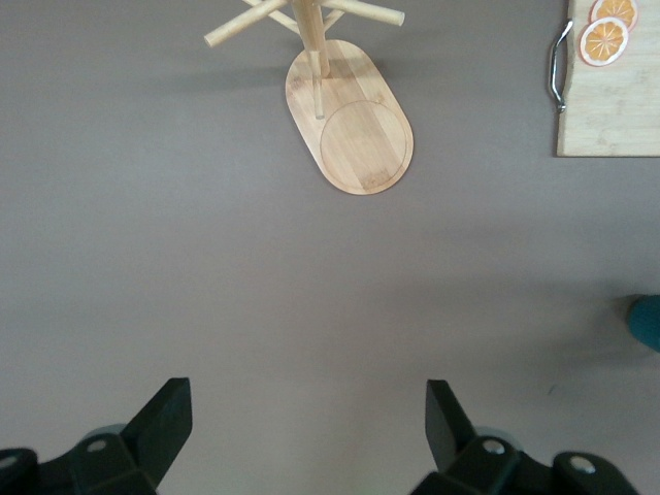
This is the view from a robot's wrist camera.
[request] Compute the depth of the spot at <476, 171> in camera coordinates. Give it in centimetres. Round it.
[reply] 57 cm
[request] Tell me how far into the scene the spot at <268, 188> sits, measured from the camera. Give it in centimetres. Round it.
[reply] 58 cm
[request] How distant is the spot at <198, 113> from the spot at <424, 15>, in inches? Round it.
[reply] 13 in
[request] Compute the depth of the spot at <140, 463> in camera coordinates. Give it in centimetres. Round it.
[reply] 12 cm
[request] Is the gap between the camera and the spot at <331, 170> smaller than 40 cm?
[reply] Nope
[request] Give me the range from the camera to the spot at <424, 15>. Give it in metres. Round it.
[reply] 0.54 m
